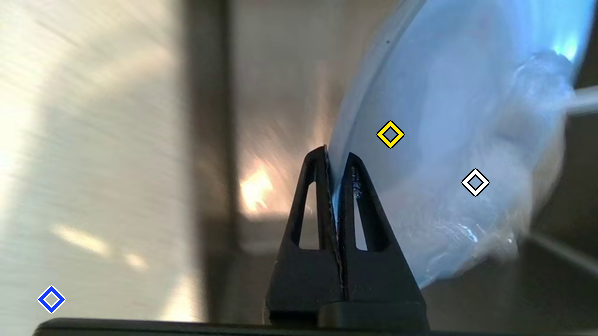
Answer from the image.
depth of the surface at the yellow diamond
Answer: 16.1 cm
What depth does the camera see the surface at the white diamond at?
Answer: 20.1 cm
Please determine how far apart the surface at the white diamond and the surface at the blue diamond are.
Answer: 30.3 cm
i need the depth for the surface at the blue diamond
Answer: 20.6 cm
